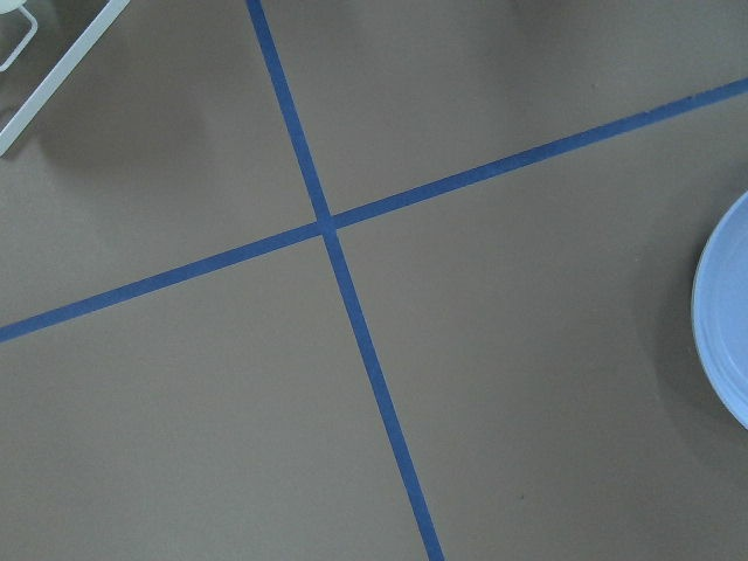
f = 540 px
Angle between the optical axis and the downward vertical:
1°
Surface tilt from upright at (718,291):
84°
